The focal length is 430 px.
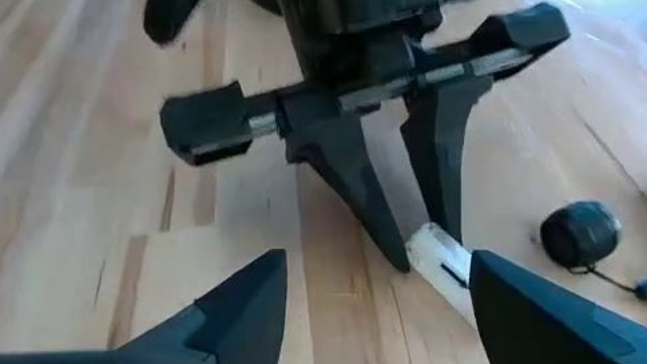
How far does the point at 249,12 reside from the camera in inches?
14.26

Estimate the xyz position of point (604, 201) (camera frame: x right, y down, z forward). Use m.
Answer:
(0.142, 0.010, 0.213)

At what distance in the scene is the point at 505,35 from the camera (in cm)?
17.8

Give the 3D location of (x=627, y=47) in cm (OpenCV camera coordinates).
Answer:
(21.6, -9.5, 30.0)

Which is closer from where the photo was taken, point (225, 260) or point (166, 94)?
point (225, 260)

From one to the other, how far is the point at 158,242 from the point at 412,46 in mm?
150

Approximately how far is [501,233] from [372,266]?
0.214 ft

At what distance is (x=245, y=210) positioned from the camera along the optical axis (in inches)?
8.87

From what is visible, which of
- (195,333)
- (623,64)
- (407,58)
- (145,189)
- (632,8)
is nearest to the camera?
(195,333)

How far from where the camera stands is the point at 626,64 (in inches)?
11.29

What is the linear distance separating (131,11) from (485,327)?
0.385m

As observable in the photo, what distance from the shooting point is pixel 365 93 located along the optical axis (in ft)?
0.593

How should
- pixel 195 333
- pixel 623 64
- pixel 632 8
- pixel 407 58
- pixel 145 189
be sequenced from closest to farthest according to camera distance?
pixel 195 333
pixel 407 58
pixel 145 189
pixel 623 64
pixel 632 8

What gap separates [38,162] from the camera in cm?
26.1

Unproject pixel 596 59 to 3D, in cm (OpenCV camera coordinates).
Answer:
(18.8, -8.4, 29.2)

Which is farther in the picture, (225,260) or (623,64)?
(623,64)

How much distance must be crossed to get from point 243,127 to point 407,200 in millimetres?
96

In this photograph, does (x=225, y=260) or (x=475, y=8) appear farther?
(x=475, y=8)

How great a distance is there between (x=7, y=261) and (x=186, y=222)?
0.280 ft

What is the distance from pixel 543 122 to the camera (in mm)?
254

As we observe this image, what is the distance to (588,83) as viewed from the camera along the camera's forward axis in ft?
0.907

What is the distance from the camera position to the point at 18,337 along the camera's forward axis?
0.189 meters

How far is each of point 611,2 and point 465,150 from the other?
0.222m
